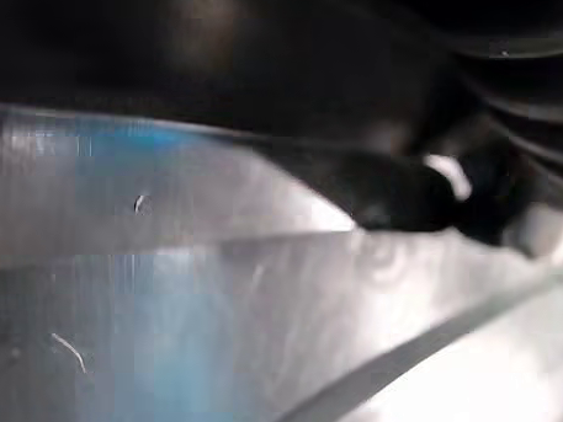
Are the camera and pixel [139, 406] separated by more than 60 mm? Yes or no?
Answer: Yes
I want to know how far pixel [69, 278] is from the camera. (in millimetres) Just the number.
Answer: 139
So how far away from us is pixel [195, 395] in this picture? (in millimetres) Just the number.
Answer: 142
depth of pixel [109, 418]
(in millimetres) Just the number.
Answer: 130
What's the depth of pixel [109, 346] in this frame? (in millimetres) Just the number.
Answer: 137
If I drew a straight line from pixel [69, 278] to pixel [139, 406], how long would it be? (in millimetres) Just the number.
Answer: 52
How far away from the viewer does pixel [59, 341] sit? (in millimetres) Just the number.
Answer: 132
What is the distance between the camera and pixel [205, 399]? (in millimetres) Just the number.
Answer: 143
